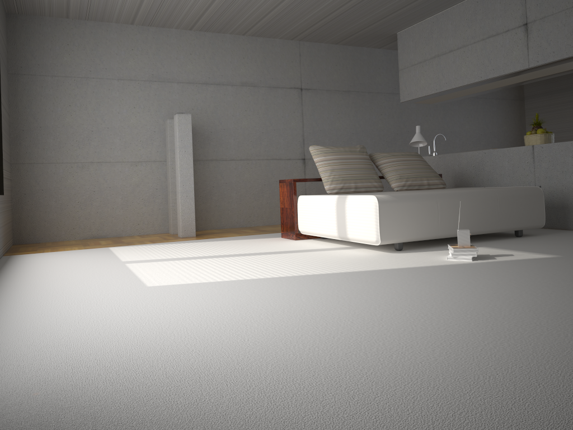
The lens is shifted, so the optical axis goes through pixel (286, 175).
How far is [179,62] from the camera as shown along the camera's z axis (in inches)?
303

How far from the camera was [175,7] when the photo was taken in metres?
6.78

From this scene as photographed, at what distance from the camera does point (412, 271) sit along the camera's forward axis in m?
3.48

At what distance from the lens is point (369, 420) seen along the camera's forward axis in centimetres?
132

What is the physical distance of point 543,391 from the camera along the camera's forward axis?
145cm

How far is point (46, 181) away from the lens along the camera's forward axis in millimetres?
6837

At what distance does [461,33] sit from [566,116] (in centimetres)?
441

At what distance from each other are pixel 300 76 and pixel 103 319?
664cm

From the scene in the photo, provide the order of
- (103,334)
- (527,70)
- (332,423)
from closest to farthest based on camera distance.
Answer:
1. (332,423)
2. (103,334)
3. (527,70)

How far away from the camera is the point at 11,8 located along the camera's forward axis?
6.58m

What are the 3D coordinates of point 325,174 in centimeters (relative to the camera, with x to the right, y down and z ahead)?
(45, -1, 572)

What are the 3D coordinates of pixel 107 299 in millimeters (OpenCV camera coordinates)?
(-1073, 743, 2970)

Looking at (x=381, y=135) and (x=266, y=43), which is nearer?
(x=266, y=43)

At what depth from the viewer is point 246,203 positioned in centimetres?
806

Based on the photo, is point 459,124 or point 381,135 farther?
point 459,124

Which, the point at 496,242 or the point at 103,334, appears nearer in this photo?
the point at 103,334

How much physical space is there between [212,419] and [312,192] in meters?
7.25

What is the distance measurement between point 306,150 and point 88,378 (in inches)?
277

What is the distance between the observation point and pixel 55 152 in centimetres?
690

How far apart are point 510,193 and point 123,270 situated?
12.4ft

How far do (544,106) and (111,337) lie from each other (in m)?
10.6

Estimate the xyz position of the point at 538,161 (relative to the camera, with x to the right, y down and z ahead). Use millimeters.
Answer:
(3052, -168, 5988)

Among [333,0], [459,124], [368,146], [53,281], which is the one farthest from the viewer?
[459,124]
